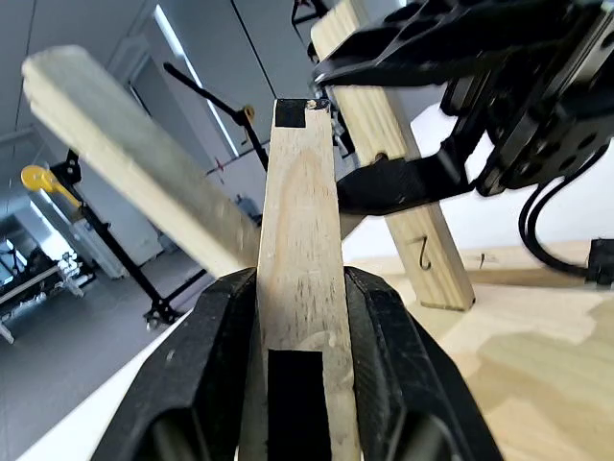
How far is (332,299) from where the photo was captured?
0.085 m

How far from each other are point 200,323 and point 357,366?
3.9cm

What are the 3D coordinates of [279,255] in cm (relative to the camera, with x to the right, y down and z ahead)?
(-0.9, 0.1, 9.3)

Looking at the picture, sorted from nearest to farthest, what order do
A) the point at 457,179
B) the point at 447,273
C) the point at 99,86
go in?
the point at 99,86, the point at 457,179, the point at 447,273

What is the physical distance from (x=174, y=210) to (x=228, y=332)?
5.9 centimetres

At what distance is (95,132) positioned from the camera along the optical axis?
95 mm

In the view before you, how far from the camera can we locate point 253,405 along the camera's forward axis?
7.1cm

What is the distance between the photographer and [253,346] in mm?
78

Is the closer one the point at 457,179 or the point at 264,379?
the point at 264,379

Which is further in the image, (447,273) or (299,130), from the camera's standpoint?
(447,273)

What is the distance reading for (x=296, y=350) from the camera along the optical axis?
0.251 feet

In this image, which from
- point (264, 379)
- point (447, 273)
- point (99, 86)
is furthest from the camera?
point (447, 273)

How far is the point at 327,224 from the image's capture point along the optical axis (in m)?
0.101

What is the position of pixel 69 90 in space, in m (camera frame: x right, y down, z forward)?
(-0.077, -0.052, 0.093)

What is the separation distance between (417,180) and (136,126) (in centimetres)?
12.0

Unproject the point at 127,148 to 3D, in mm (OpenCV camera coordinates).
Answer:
(-60, -35, 98)

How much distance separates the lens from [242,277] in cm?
8.6

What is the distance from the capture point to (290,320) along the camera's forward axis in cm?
8.1

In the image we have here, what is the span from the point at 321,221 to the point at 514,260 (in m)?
0.222

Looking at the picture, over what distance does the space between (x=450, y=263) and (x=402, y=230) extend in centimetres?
4.3

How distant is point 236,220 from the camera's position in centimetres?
11.3

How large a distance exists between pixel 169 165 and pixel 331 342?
83 millimetres

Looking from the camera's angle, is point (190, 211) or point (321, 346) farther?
point (190, 211)
